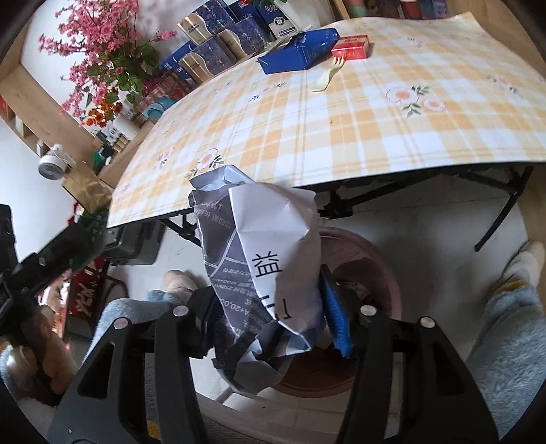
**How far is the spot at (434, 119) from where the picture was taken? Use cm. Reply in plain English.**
The spot at (434, 119) sits about 14.0 centimetres away.

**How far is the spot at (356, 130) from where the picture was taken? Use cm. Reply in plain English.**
The spot at (356, 130) sits about 17.8 centimetres away.

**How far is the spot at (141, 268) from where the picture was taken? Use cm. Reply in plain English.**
The spot at (141, 268) sits about 112.2 centimetres away.

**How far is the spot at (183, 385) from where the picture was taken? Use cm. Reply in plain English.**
The spot at (183, 385) sits about 4.1 centimetres away.

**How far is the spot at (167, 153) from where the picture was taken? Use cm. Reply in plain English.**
The spot at (167, 153) sits about 39.0 centimetres away.

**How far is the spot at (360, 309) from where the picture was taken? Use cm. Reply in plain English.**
The spot at (360, 309) sits about 7.6 centimetres away.

